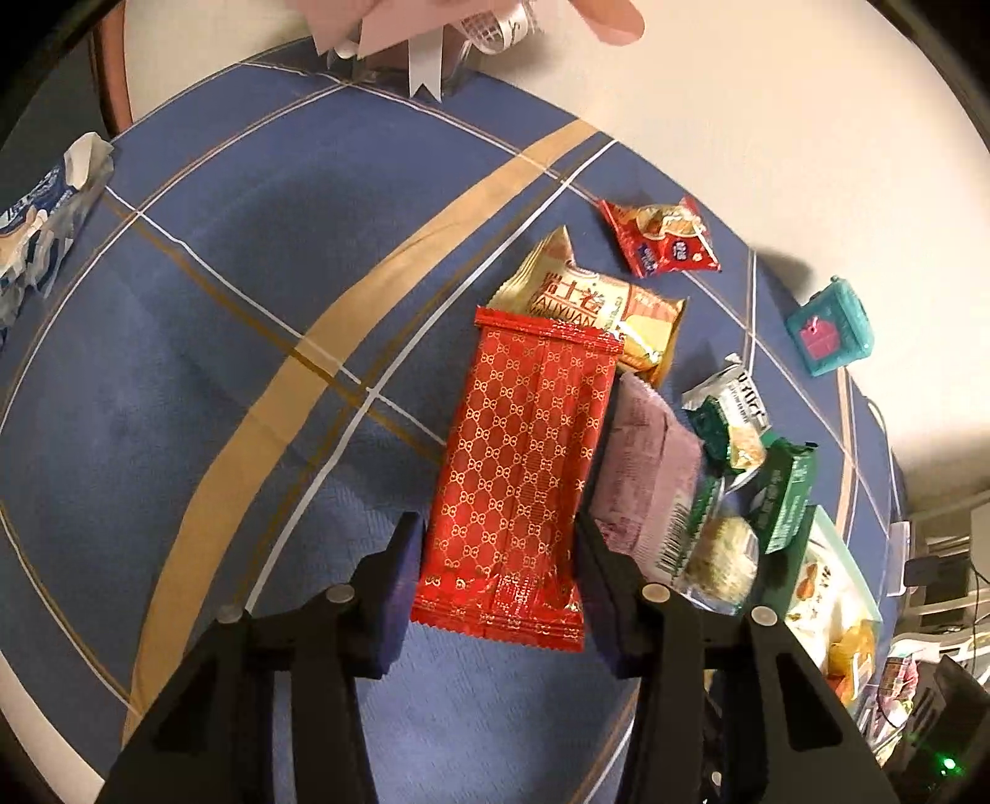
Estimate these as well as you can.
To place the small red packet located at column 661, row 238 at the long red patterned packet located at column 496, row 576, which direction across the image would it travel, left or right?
left

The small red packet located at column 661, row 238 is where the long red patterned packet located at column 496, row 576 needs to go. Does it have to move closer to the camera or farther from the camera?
farther

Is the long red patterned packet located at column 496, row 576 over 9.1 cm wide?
nope

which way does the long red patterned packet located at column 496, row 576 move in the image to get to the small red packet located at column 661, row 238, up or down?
up

